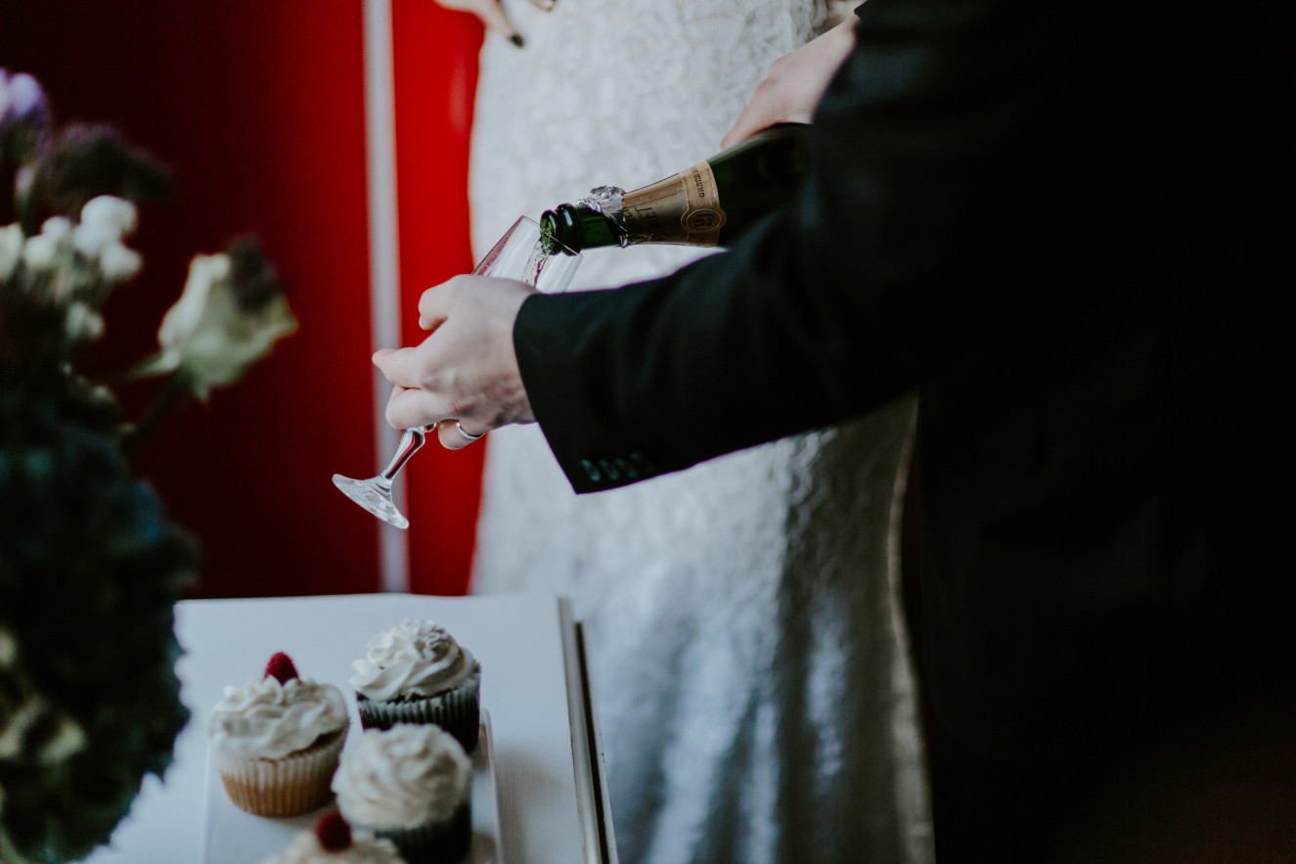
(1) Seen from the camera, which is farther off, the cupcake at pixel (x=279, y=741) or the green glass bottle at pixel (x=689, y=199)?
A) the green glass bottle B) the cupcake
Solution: A
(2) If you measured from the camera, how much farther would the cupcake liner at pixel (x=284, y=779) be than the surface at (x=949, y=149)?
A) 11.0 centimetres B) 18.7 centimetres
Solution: A
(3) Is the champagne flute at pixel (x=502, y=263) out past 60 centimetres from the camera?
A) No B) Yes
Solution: B
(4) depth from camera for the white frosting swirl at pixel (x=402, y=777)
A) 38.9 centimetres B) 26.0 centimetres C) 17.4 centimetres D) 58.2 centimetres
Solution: D
